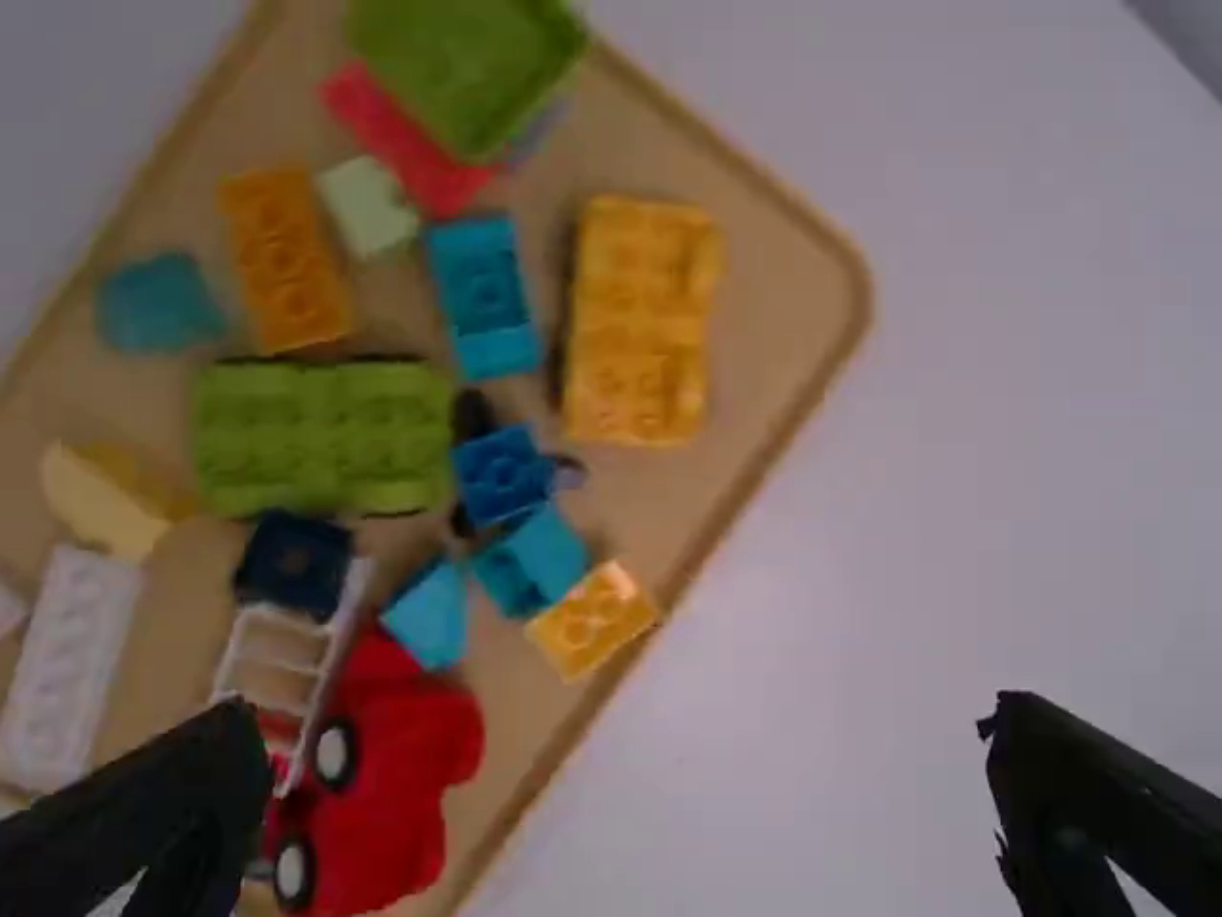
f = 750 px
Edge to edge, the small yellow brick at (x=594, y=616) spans 0.033 meters.
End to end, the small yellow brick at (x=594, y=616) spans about 0.048 meters.
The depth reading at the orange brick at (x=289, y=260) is 0.276 meters.
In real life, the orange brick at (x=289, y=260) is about 0.065 meters long.
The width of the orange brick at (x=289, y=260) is 0.037 meters.
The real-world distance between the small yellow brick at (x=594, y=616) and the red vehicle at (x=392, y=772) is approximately 0.095 meters.
